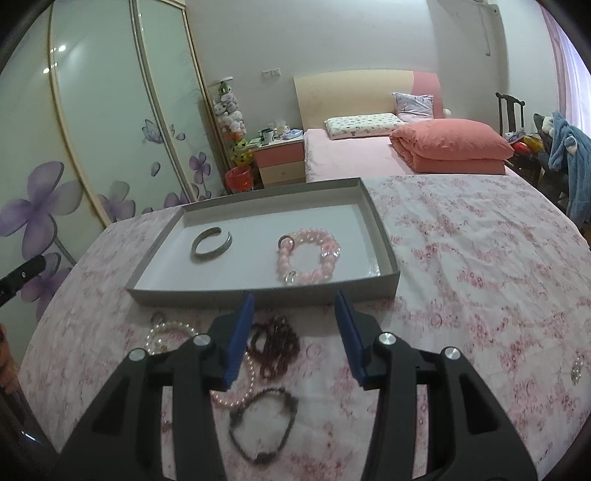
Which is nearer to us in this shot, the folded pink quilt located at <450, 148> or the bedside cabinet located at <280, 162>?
In the depth comparison of the folded pink quilt located at <450, 148> and the bedside cabinet located at <280, 162>, the closer one is the folded pink quilt.
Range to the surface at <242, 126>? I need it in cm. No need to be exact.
The z-distance from the camera to the surface at <242, 126> is 194 centimetres.
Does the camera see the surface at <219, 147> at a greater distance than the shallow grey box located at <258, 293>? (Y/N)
Y.
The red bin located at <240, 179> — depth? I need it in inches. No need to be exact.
Seen from the camera, the red bin located at <240, 179> lies at a depth of 77 inches.
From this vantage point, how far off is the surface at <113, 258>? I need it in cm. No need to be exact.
The camera sees the surface at <113, 258> at a depth of 37 centimetres.
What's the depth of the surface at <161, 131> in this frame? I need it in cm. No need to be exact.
In camera coordinates, the surface at <161, 131> has a depth of 127 centimetres.
